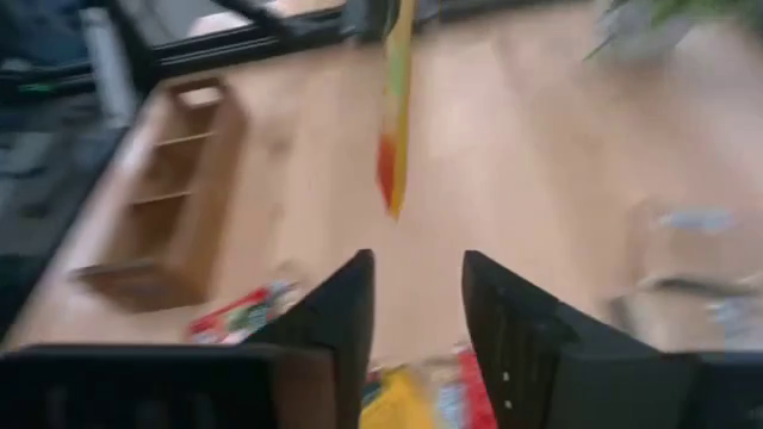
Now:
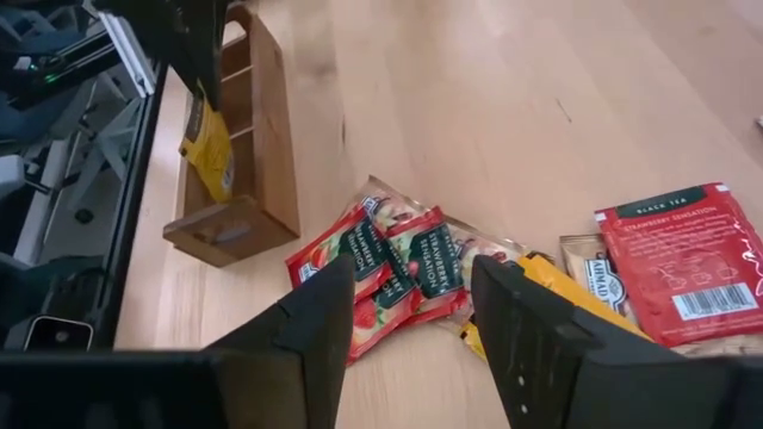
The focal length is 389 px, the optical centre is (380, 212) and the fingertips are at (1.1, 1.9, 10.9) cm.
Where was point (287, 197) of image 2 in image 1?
[208, 261]
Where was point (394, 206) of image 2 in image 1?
[298, 293]
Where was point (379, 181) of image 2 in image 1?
[294, 267]
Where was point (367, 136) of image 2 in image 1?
[297, 221]
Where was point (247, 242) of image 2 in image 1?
[158, 298]
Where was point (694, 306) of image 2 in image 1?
out of view
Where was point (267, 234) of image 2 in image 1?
[178, 295]
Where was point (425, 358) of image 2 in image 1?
out of view
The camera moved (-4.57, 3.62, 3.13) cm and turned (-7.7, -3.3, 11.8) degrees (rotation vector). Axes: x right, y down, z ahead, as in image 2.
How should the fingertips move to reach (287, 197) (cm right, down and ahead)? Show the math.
Match in image 1: (208, 261)
Lens distortion: small
Corrected for the turn = (208, 261) rotated by (7.7, 3.3, -11.8) degrees = (244, 239)
Disparity in x = 244 - 287 = -43 px
Pixels from centre = 244 - 380 = -136 px
Depth = (focal length * move right - pixels from centre * move ahead) / disparity = (389 * (-4.57) - (-136) * 3.13) / (-43) = (-1777.73 - (-425.68)) / (-43) = -1352.05 / (-43) = 31.4 cm
Right of the camera = (x - centre x) * depth / focal length = (287 - 380) * 31.4 / 389 = -7.5 cm
Down from the camera = (y - centre y) * depth / focal length = (197 - 212) * 31.4 / 389 = -1.2 cm
From the fingertips = (right, down, depth) - fingertips = (-7.5, -1.2, 31.4) - (1.1, 1.9, 10.9) = (-8.6, -3.1, 20.5) cm
Would closing now pinch that exact spot? no
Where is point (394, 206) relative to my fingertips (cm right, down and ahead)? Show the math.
Match in image 1: (298, 293)
Lens distortion: small
Corrected for the turn = (298, 293) rotated by (7.7, 3.3, -11.8) degrees = (335, 252)
Disparity in x = 335 - 394 = -59 px
Pixels from centre = 335 - 380 = -45 px
Depth = (focal length * move right - pixels from centre * move ahead) / disparity = (389 * (-4.57) - (-45) * 3.13) / (-59) = (-1777.73 - (-140.85)) / (-59) = -1636.88 / (-59) = 27.7 cm
Right of the camera = (x - centre x) * depth / focal length = (394 - 380) * 27.7 / 389 = 1.0 cm
Down from the camera = (y - centre y) * depth / focal length = (206 - 212) * 27.7 / 389 = -0.4 cm
From the fingertips = (right, down, depth) - fingertips = (1.0, -0.4, 27.7) - (1.1, 1.9, 10.9) = (-0.1, -2.3, 16.8) cm
Would closing now pinch that exact spot? no
